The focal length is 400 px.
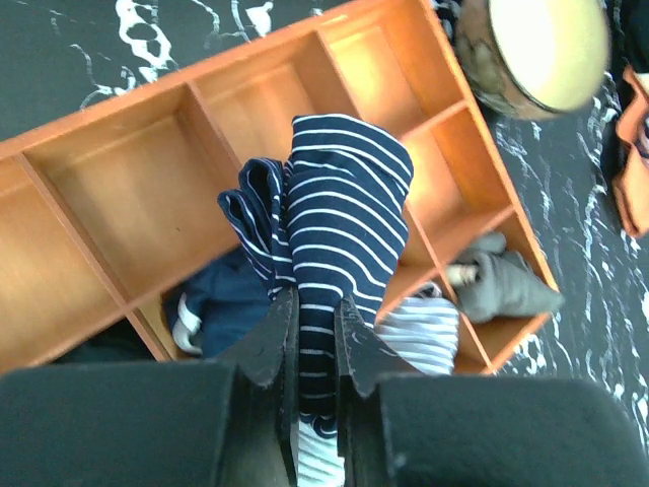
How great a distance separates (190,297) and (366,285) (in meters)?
0.111

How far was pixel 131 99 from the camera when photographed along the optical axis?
189 mm

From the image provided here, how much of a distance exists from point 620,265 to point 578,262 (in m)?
0.068

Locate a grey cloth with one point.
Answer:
(503, 284)

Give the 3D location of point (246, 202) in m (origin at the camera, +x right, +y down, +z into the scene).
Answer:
(-0.030, -0.017, 0.149)

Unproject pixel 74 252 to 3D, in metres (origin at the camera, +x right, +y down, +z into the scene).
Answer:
(-0.138, 0.003, 0.216)

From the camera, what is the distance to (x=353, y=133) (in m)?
0.152

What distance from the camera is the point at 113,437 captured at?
0.099 ft

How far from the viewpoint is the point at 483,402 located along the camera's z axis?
3.3 centimetres

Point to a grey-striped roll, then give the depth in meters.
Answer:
(426,335), 0.250 meters

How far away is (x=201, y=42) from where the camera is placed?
248mm

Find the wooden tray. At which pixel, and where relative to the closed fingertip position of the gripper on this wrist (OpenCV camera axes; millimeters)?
[111, 193], offset (-121, -50, 75)

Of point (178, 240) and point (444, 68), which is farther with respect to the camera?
point (444, 68)

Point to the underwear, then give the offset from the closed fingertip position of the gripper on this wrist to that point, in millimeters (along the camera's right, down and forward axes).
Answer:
[340, 204], offset (7, -34, -9)

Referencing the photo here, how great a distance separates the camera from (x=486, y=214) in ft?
0.971

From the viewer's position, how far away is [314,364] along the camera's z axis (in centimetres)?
12.1

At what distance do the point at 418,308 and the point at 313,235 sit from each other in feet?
0.446

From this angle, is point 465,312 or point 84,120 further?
point 465,312

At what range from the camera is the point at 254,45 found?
212 millimetres

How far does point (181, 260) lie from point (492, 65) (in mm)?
248

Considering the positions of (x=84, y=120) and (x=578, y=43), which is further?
(x=578, y=43)
